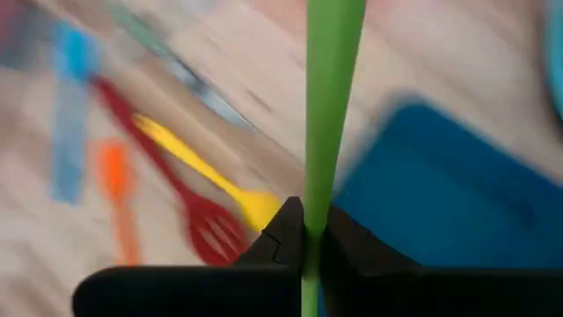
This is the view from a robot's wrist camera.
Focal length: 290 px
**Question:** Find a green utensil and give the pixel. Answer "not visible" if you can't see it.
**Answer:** (332, 97)

